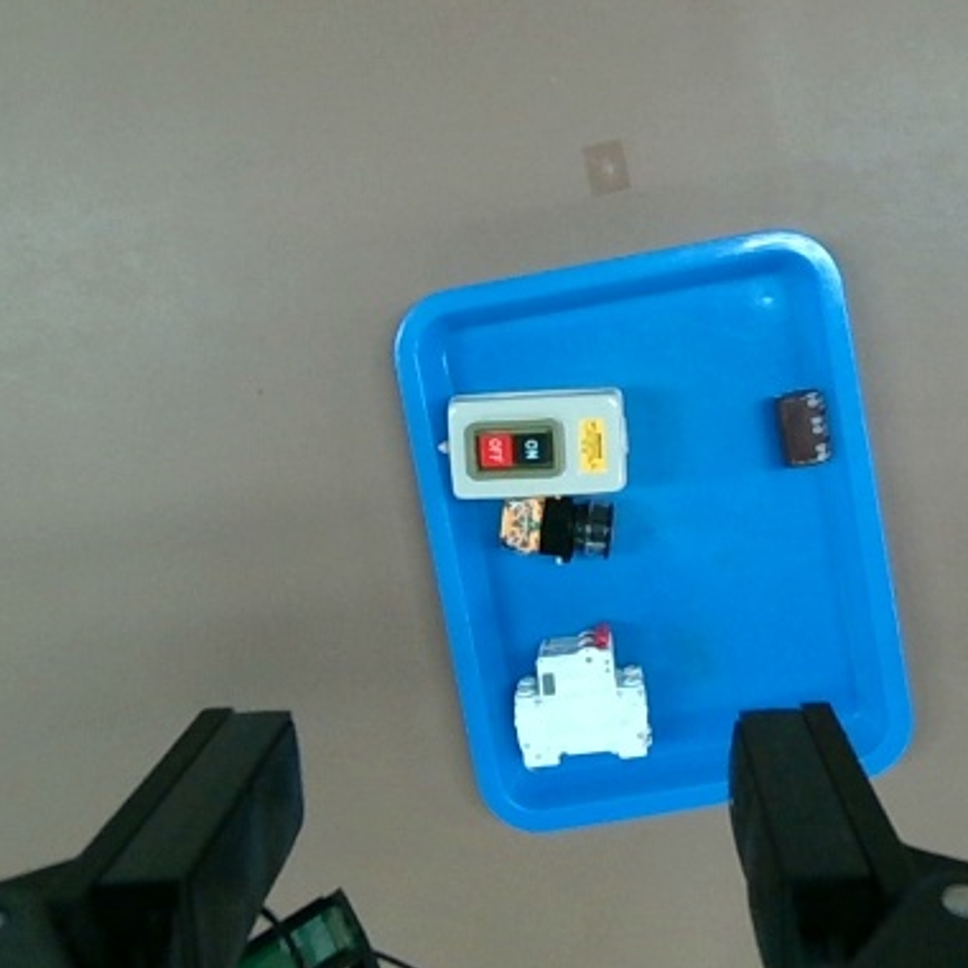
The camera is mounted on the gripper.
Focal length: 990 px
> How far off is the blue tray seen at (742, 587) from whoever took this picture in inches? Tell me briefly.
I'd say 24.1 in.
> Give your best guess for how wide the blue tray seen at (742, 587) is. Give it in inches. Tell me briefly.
About 10.3 in.
